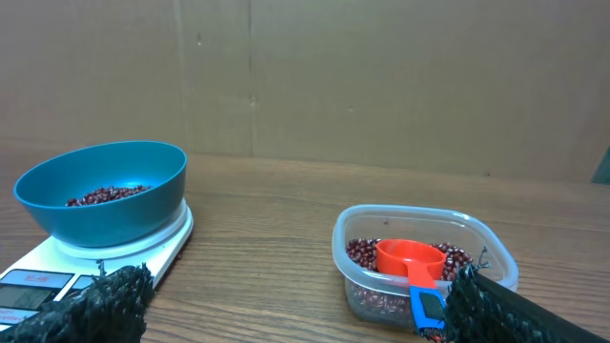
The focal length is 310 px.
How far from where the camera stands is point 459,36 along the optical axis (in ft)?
1.705

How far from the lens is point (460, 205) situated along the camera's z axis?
19.74 inches

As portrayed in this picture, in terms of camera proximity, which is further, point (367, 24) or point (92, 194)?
point (367, 24)

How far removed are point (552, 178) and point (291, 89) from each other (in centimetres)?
53.7

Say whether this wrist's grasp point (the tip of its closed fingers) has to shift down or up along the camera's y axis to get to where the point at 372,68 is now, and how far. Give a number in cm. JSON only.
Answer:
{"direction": "up", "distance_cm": 21.9}

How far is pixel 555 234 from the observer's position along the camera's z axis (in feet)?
1.420

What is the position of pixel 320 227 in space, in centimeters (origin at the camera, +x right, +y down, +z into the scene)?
(2.6, 8.0, 43.4)

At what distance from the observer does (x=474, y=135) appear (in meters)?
0.583

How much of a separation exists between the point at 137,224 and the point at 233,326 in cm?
14.1

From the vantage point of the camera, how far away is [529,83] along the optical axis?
0.535m

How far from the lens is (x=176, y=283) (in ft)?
1.094

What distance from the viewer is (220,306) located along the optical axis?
0.308m

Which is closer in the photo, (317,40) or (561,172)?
(317,40)

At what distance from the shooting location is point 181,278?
0.339 meters

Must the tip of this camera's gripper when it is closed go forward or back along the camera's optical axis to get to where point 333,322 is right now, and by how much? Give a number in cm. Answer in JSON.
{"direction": "forward", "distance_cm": 20.0}

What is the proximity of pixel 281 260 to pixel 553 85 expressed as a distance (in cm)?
55.0

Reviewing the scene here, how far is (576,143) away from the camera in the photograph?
22.26 inches

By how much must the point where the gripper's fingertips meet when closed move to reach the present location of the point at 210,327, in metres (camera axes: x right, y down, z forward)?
(-0.086, 0.112, 0.192)

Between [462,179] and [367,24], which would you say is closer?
[367,24]

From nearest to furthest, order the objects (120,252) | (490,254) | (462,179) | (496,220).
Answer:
1. (490,254)
2. (120,252)
3. (496,220)
4. (462,179)

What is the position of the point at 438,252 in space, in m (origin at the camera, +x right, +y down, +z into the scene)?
(0.136, 0.082, 0.307)

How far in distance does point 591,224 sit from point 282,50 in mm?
567

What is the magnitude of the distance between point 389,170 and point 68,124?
700 mm

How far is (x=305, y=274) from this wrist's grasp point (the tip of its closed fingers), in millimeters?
270

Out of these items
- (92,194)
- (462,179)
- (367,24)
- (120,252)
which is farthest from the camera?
(462,179)

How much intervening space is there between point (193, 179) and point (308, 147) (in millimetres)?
232

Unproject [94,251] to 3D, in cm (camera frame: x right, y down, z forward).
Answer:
(-21.5, 8.4, 31.7)
